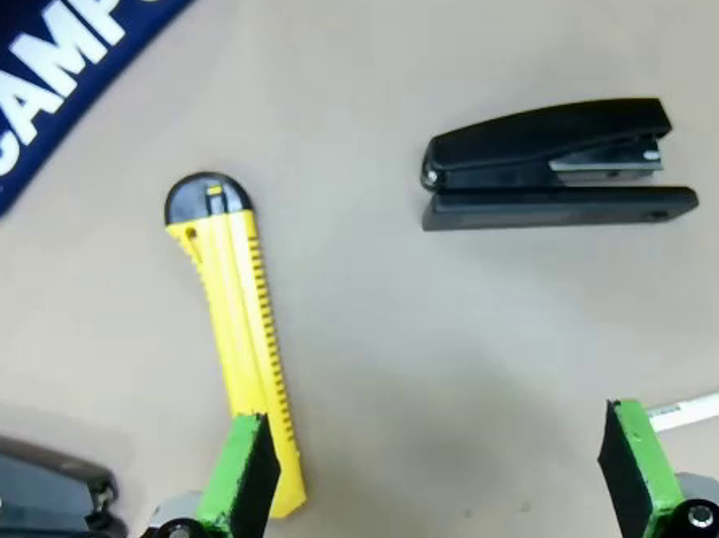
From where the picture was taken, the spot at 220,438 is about 23.8 centimetres away.
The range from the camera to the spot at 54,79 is 22.7 centimetres.
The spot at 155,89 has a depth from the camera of 25.5 centimetres.
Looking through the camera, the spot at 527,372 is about 24.7 centimetres away.
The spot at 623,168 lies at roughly 23.8 centimetres from the camera.
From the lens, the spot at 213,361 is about 24.2 centimetres away.
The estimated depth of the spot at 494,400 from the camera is 24.5 centimetres.
